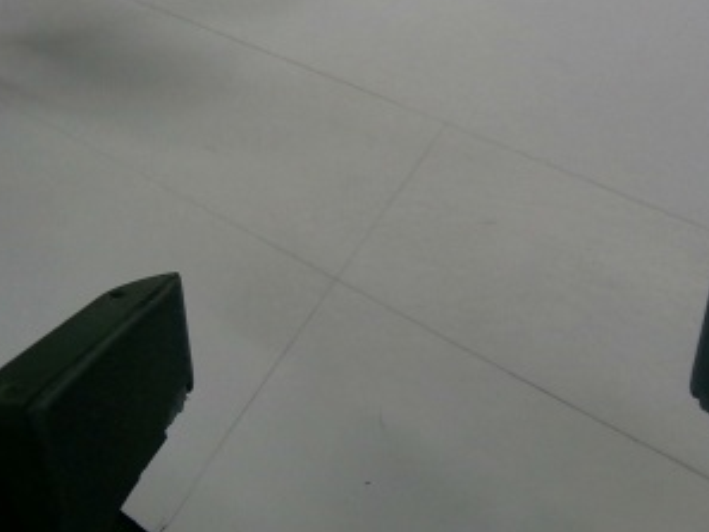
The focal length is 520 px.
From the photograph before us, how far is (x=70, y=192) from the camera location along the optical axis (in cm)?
24.9

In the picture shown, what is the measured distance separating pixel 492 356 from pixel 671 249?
3.39 inches

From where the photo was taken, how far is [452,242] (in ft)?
0.697

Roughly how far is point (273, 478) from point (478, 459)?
2.78 inches

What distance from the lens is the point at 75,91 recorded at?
0.914 feet

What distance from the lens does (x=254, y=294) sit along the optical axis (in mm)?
213

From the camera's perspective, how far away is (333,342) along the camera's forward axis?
199mm

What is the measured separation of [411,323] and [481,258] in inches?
1.55

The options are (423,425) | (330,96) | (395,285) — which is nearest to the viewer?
(423,425)

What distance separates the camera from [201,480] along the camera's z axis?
0.183 metres

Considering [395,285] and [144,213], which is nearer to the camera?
[395,285]

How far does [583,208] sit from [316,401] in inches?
5.27

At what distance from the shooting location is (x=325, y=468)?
0.179 m

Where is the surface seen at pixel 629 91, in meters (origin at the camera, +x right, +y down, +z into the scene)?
(0.130, -0.082, 0.236)

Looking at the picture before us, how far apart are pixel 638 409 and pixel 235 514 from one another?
0.143 metres

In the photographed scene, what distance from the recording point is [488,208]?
0.217 m

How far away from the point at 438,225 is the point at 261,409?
0.331ft

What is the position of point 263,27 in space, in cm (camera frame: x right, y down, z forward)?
(-4.9, -13.0, 28.5)

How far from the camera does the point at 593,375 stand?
7.12 inches

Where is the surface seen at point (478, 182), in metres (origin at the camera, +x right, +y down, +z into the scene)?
(0.054, -0.036, 0.224)

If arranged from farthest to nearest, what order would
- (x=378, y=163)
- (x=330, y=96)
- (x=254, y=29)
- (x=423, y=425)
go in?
(x=254, y=29)
(x=330, y=96)
(x=378, y=163)
(x=423, y=425)

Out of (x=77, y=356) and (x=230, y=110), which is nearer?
(x=77, y=356)
